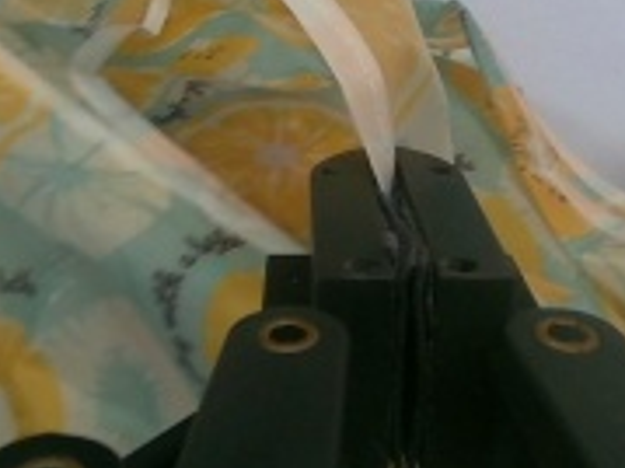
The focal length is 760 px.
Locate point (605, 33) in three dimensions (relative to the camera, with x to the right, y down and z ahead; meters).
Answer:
(0.120, -0.082, 0.303)

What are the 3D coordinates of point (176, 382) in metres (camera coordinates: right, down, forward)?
(-0.024, 0.026, 0.135)

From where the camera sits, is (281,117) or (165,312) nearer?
(165,312)

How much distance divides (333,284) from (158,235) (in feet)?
0.239

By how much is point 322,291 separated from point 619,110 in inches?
9.18

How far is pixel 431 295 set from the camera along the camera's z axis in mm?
81

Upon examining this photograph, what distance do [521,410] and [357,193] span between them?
0.145 ft

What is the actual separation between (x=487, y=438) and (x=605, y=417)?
2.1 cm

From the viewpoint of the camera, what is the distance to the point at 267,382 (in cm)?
6.4

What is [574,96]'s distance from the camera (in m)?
0.284

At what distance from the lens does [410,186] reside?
10.1cm

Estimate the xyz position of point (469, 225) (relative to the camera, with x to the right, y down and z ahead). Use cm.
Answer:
(1.9, -0.1, 9.1)

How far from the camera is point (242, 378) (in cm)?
6.5

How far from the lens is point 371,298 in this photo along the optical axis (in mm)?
80

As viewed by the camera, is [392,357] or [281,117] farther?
[281,117]

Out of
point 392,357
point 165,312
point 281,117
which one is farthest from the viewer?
point 281,117

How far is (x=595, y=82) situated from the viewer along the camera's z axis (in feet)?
0.944

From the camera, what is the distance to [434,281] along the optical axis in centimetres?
8.0

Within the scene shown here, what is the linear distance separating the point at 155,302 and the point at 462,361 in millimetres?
74

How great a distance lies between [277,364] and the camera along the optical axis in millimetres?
66

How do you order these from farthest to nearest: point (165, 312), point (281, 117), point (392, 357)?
point (281, 117) → point (165, 312) → point (392, 357)

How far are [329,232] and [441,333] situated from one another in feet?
0.061
